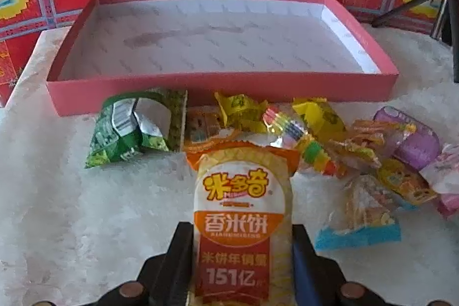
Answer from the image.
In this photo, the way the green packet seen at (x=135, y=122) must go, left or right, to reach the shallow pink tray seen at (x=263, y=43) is right.
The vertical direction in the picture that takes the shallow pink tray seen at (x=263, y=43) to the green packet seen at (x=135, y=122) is down.
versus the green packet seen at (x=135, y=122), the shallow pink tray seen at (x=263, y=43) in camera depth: farther
